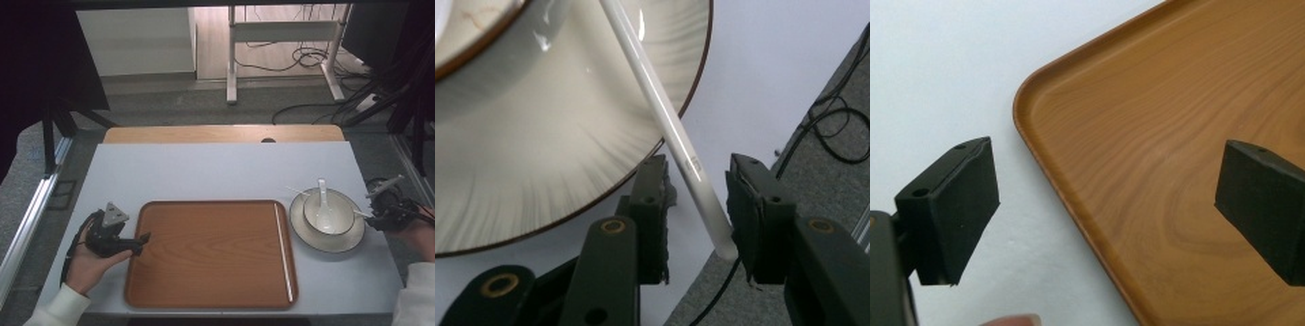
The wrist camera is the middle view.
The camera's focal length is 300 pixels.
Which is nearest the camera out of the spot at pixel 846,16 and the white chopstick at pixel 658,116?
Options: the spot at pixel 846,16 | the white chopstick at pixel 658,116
the white chopstick at pixel 658,116
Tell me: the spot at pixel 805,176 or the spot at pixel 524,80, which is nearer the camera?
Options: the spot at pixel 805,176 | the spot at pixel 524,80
the spot at pixel 524,80
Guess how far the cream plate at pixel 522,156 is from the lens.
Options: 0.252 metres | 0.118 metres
0.118 metres
